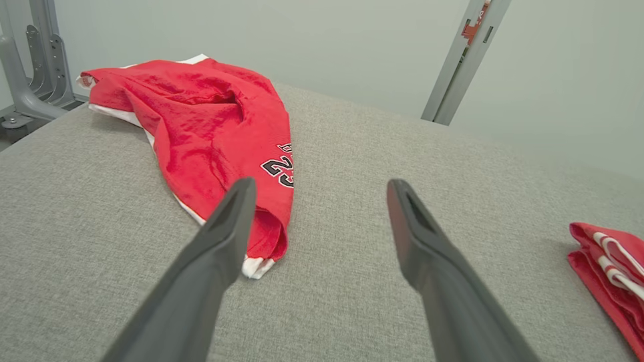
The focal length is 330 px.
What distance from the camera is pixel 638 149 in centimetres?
81.4

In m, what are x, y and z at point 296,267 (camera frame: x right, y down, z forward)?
(-0.018, 0.061, 0.231)

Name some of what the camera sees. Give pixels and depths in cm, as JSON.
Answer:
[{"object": "crumpled garment", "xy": [197, 115], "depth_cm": 30.5}]

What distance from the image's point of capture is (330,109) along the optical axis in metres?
0.450

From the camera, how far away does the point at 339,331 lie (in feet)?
0.678

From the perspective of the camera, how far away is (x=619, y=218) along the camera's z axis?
379 millimetres

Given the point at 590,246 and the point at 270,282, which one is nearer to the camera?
the point at 270,282

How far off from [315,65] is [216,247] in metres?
0.768

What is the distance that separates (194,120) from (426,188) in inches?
9.40

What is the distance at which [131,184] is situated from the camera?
10.20 inches

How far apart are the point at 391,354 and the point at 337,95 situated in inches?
27.45

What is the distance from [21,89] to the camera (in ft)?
2.453

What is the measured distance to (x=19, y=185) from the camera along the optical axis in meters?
0.240

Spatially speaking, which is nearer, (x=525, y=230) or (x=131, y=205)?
(x=131, y=205)

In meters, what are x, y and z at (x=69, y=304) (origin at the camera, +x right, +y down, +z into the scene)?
(-0.146, 0.072, 0.182)

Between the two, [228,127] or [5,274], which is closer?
[5,274]

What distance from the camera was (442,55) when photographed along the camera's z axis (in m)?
0.743

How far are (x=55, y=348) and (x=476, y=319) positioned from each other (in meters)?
0.211
